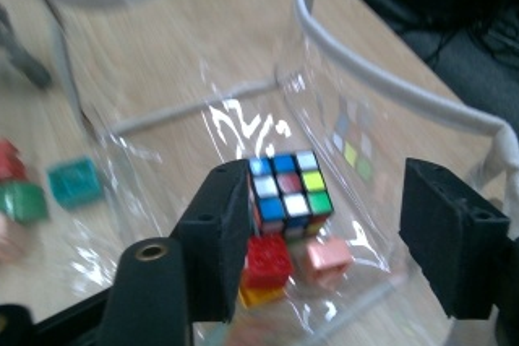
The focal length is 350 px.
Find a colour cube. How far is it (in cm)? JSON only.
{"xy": [291, 197], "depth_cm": 25.8}
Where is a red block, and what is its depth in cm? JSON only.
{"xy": [266, 272], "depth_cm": 23.8}
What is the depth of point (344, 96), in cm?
40.6
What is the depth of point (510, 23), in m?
1.804
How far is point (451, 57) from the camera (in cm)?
158.5
